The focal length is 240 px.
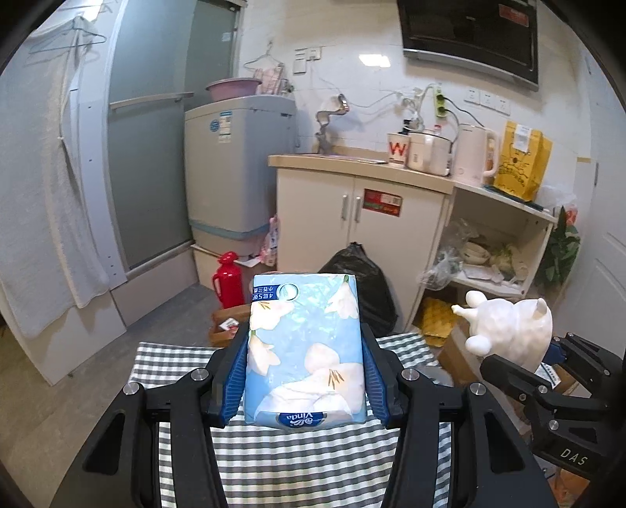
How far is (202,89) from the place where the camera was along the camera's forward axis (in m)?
1.053

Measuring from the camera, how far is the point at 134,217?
3.284 ft

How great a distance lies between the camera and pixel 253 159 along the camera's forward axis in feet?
3.225

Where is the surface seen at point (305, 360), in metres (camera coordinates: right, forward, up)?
(0.001, 0.097, -0.039)

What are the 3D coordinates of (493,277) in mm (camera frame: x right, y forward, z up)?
(812, 796, -38)

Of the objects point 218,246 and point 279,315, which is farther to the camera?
point 218,246

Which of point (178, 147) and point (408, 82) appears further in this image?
point (178, 147)

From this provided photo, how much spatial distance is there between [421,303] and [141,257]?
1.529 meters

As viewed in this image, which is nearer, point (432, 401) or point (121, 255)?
point (432, 401)

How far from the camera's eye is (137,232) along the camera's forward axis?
3.421ft

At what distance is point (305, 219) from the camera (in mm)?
1037

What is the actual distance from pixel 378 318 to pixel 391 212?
0.403 m

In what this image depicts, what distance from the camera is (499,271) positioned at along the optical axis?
0.810 metres

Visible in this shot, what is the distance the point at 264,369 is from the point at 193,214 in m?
1.330

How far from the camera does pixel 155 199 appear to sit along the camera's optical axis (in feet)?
3.547

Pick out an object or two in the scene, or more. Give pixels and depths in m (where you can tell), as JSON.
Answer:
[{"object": "checked tablecloth", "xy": [313, 460], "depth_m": 0.249}, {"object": "blue tissue pack", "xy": [303, 344], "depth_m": 0.100}, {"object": "figurine", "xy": [508, 324]}, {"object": "red flask", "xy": [227, 279], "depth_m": 1.080}]

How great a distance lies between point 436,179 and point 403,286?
0.450 m

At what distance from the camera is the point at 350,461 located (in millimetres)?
248
